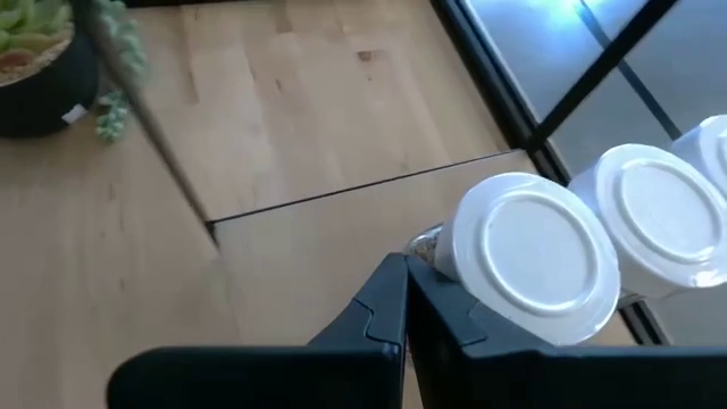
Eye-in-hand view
Out of point (685,97) and the small potted plant at (33,57), which one is the farther away? Answer: Point (685,97) is further away.
Quick one: depth of point (190,195)? Answer in cm. Answer: About 24.1 cm.
Does point (540,266) appear deeper in the image than point (343,18)? True or false? Answer: False.
Is point (427,188) set back farther from the camera than point (174,101)? True or false? Answer: False.
Say whether point (185,42) is located less than 50 cm from the camera that shot this. True or false? Answer: True.
